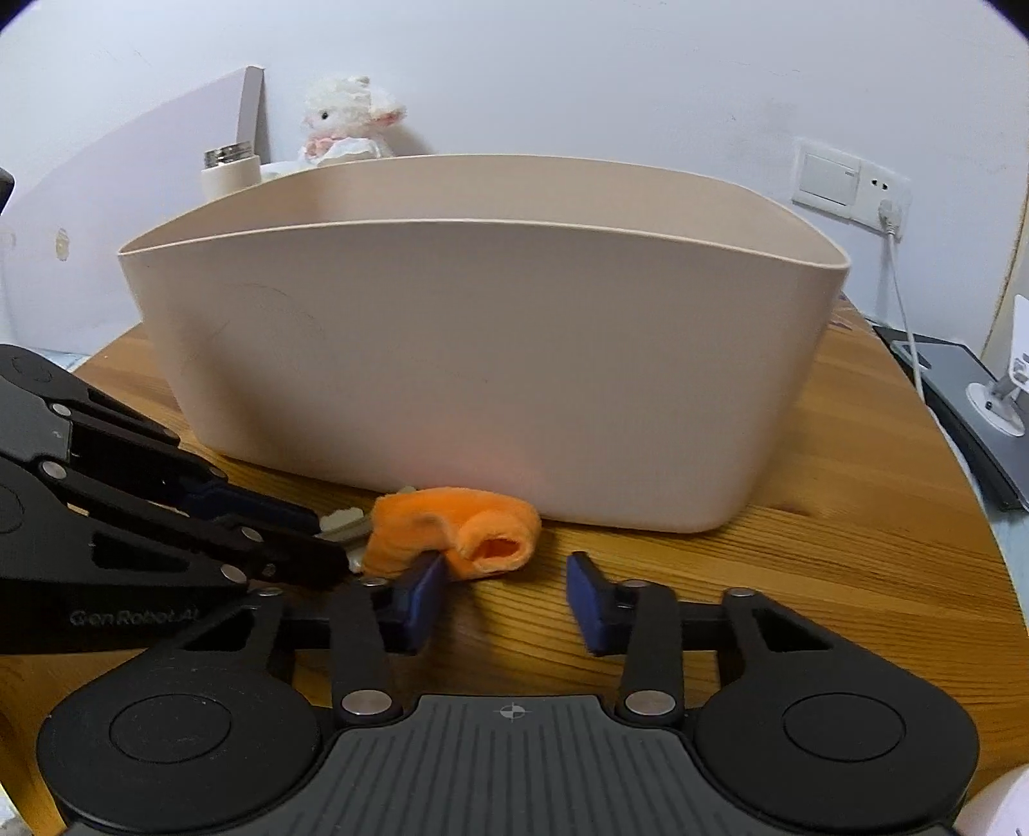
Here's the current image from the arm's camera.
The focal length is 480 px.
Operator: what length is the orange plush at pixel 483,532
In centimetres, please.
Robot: Maybe 5.3 cm.
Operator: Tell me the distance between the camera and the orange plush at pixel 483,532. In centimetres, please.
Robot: Depth: 13.8 cm.
